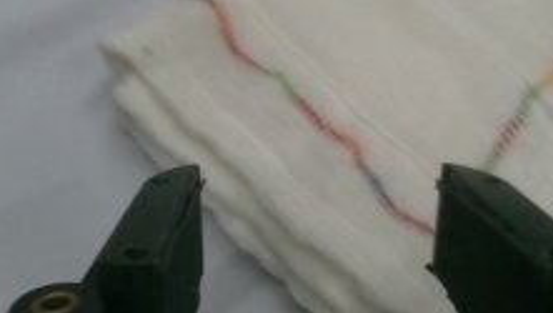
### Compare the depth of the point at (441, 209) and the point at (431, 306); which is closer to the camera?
Looks like the point at (441, 209).

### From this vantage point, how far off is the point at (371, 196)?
Its depth is about 14.3 cm.

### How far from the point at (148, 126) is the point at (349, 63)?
The distance is about 6.0 cm.

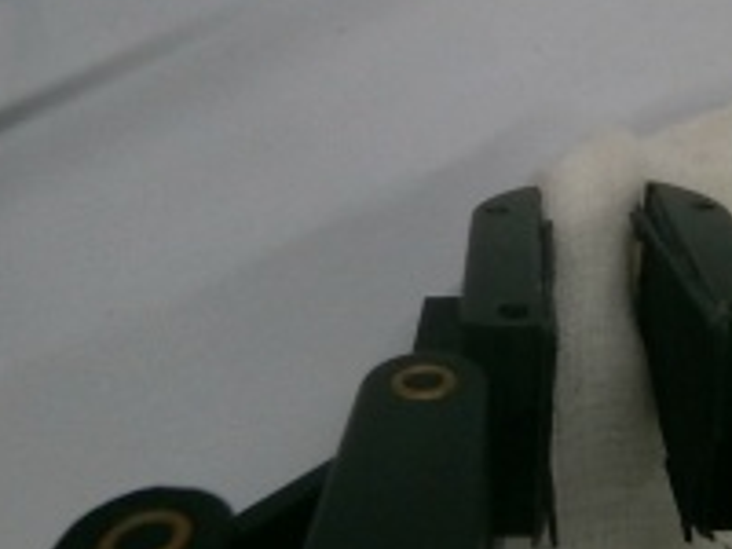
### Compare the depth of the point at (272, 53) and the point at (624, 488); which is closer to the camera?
Looks like the point at (624, 488).

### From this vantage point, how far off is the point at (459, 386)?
Its depth is about 6.7 cm.

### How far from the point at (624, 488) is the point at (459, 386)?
The distance is about 2.8 cm.

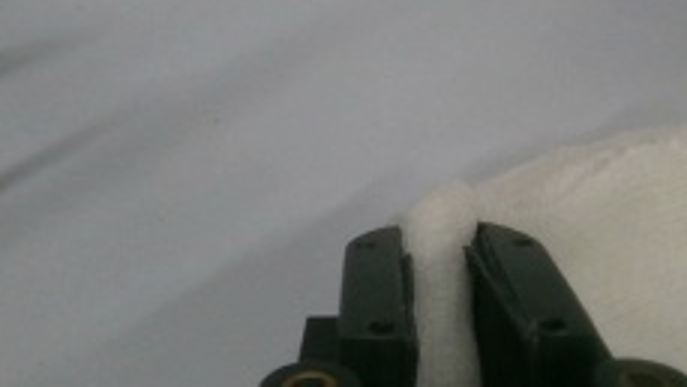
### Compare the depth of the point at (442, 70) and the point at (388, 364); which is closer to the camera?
Looks like the point at (388, 364).

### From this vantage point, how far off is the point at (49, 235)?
Its depth is about 11.5 cm.

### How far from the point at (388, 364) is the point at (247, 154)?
The distance is about 6.6 cm.

